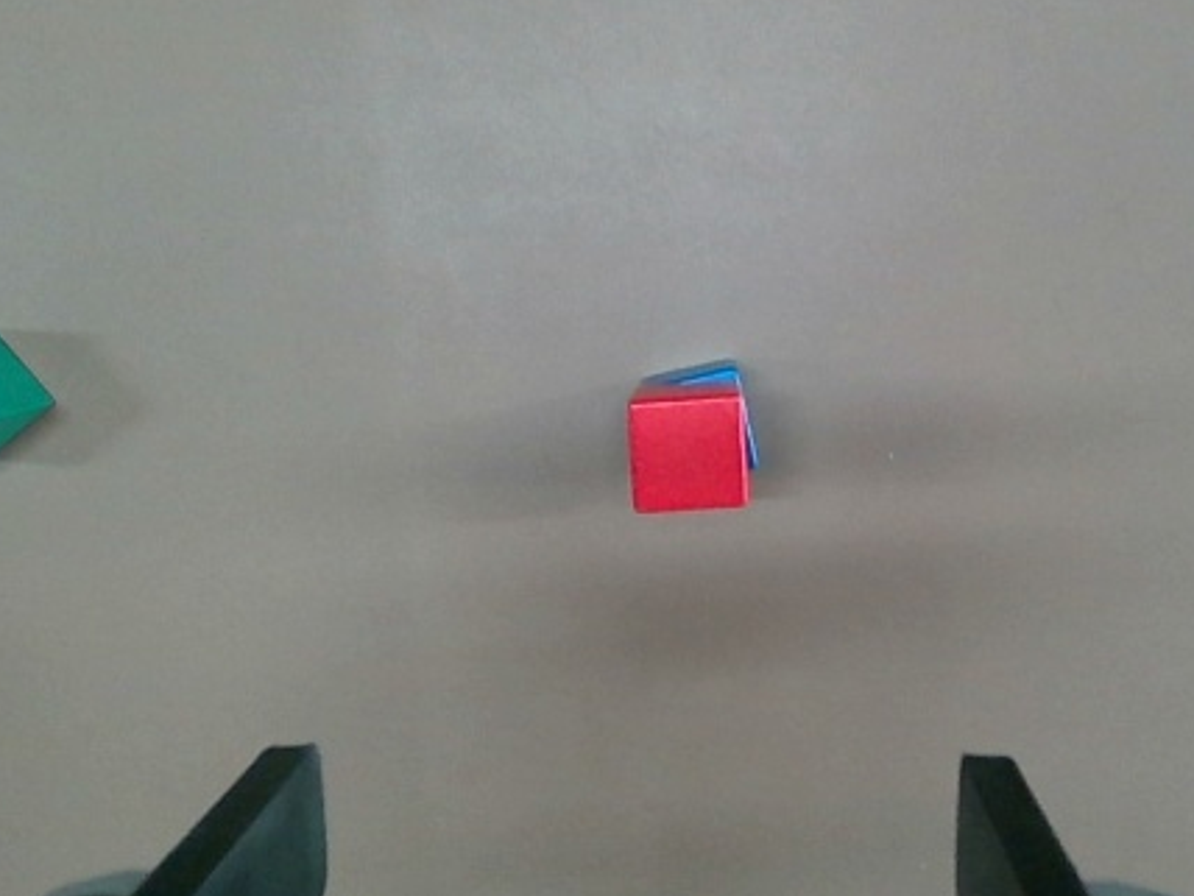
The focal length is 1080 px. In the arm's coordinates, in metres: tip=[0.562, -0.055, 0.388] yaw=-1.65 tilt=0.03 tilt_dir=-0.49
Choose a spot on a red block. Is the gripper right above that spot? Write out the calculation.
Red block: at (687, 434)
Going straight down, the gripper lands at: (681, 463)
Offset right in the image ≈ 0.003 m
Offset up in the image ≈ 0.013 m
Image right, in the arm's axes = (cos(yaw), sin(yaw)) = (cos(-1.65), sin(-1.65)) = (-0.079, -0.997)
Image up, in the arm's axes = (-sin(yaw), cos(yaw)) = (0.997, -0.079)
Move = offset right · image right + offset up · image up = 0.003 · (-0.079, -0.997) + 0.013 · (0.997, -0.079) = (0.013, -0.004) m
Goal = tip + move = (0.562, -0.055) + (0.013, -0.004) = (0.575, -0.059) m
Distance to move = √(0.013² + (-0.004)²) = 0.014 m
Lined up (within 0.02 m)? 0.014 < 0.02, so yes
